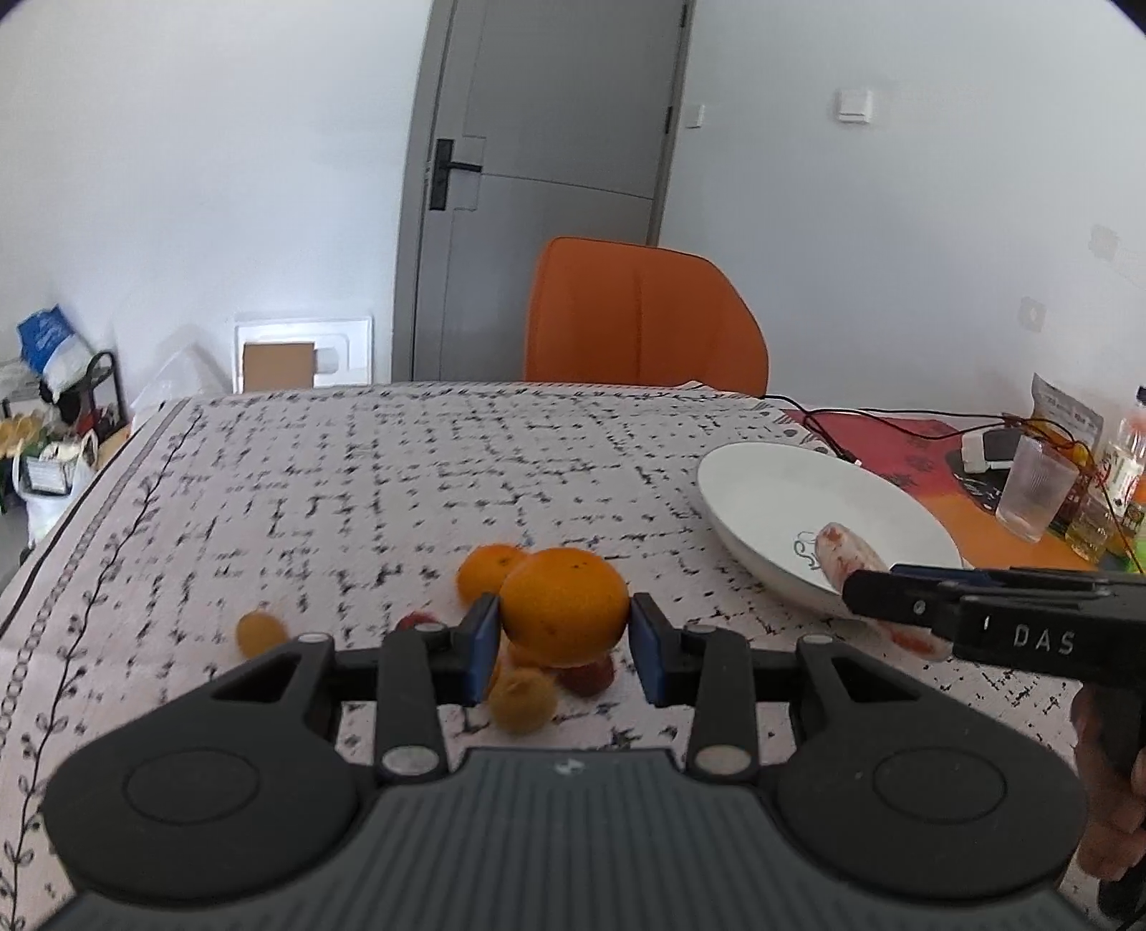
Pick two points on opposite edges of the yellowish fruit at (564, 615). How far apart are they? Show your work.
True size ≈ 3.3 cm
Edge pixels: (562, 548), (567, 666)
Size in the image = sqrt((567 - 562)^2 + (666 - 548)^2) = 118 px
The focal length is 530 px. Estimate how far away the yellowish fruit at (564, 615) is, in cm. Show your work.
Distance from the camera = focal length * true size / size in the image = 530 * 3.3 / 118 = 14.8 cm
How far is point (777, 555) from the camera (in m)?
0.332
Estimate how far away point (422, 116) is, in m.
1.286
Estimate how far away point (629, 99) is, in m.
1.450
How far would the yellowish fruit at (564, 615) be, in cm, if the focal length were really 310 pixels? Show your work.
Distance from the camera = focal length * true size / size in the image = 310 * 3.3 / 118 = 8.7 cm
